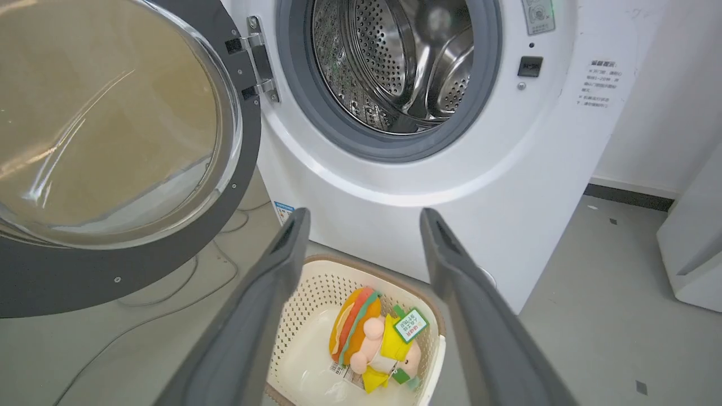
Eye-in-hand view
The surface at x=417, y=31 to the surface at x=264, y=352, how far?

~77.8 centimeters

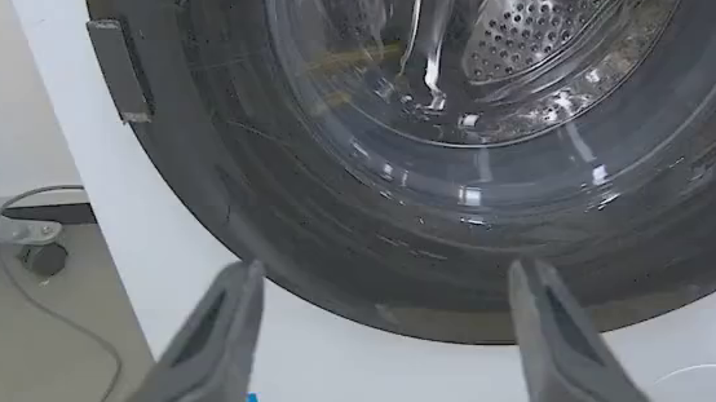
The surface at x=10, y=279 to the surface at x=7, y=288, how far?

~1.9 centimeters

